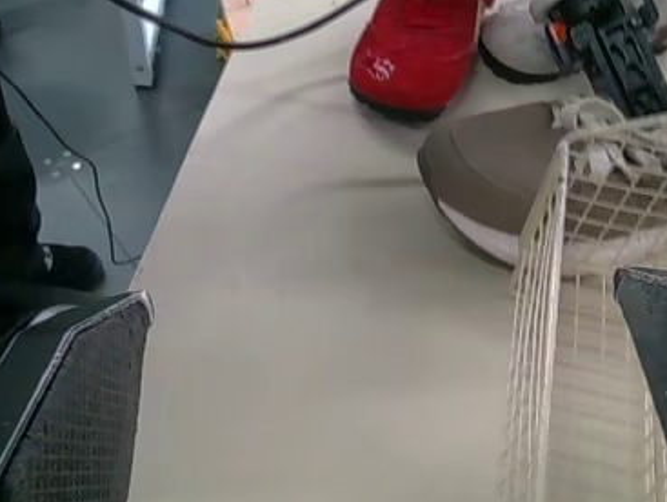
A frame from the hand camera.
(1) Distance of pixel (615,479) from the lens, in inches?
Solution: 13 inches
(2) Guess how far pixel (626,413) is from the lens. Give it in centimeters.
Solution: 35 centimeters
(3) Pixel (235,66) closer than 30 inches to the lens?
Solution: yes
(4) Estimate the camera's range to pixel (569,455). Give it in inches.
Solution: 13 inches
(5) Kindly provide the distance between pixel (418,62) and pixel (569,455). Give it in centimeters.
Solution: 25 centimeters
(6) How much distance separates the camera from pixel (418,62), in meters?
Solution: 0.44 meters
